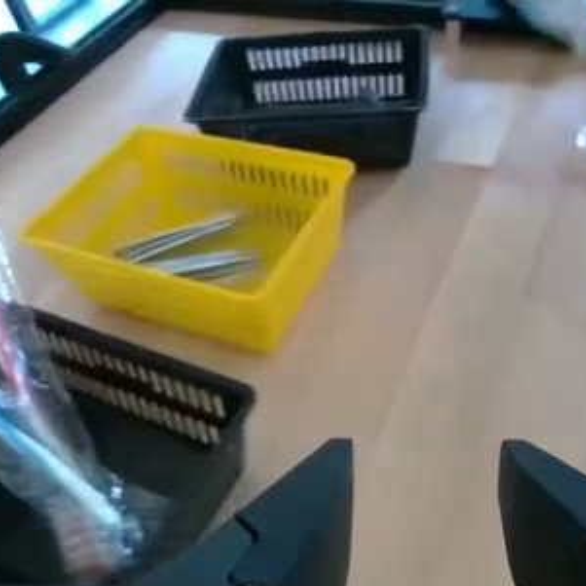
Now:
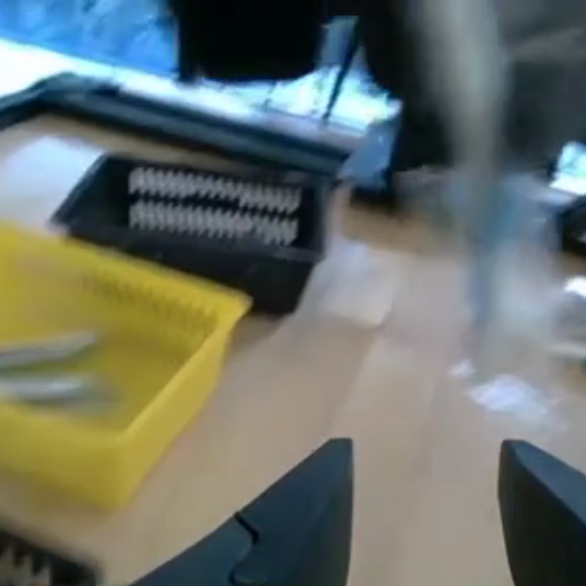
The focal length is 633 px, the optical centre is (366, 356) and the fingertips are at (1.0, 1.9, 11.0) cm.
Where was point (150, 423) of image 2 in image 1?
[282, 283]
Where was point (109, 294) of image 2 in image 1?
[241, 175]
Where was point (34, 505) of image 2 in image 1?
[211, 352]
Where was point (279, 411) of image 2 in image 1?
[397, 260]
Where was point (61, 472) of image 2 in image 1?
[222, 327]
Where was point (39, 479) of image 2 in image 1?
[209, 334]
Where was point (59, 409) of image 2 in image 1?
[216, 277]
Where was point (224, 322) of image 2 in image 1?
[335, 186]
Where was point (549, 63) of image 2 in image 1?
out of view
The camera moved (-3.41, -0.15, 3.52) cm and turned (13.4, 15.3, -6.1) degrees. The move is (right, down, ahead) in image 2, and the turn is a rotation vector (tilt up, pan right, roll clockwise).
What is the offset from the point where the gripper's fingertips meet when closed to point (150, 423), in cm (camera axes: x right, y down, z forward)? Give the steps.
Match in image 1: (282, 283)
Lens distortion: small
Without the rotation = (282, 283) rotated by (-13.4, -15.3, 6.1) degrees = (100, 414)
Disparity in x = 100 − 150 = -50 px
Pixels from centre = 100 − 366 = -266 px
Depth = (focal length × move right − pixels from centre × move ahead) / disparity = (633 × (-3.41) − (-266) × 3.52) / (-50) = (-2158.53 − (-936.32)) / (-50) = -1222.21 / (-50) = 24.4 cm
Right of the camera = (x − centre x) × depth / focal length = (150 − 366) × 24.4 / 633 = -8.3 cm
Down from the camera = (y − centre y) × depth / focal length = (423 − 356) × 24.4 / 633 = 2.6 cm
From the fingertips = (right, down, depth) − fingertips = (-8.3, 2.6, 24.4) − (1.0, 1.9, 11.0) = (-9.3, 0.7, 13.4) cm
Between the fingers? no
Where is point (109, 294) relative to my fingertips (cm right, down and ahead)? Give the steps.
Match in image 1: (241, 175)
Lens distortion: small
Without the rotation = (241, 175) rotated by (-13.4, -15.3, 6.1) degrees = (74, 297)
Disparity in x = 74 − 109 = -35 px
Pixels from centre = 74 − 366 = -292 px
Depth = (focal length × move right − pixels from centre × move ahead) / disparity = (633 × (-3.41) − (-292) × 3.52) / (-35) = (-2158.53 − (-1027.84)) / (-35) = -1130.69 / (-35) = 32.3 cm
Right of the camera = (x − centre x) × depth / focal length = (109 − 366) × 32.3 / 633 = -13.1 cm
Down from the camera = (y − centre y) × depth / focal length = (294 − 356) × 32.3 / 633 = -3.2 cm
From the fingertips = (right, down, depth) − fingertips = (-13.1, -3.2, 32.3) − (1.0, 1.9, 11.0) = (-14.1, -5.1, 21.3) cm
Between the fingers? no
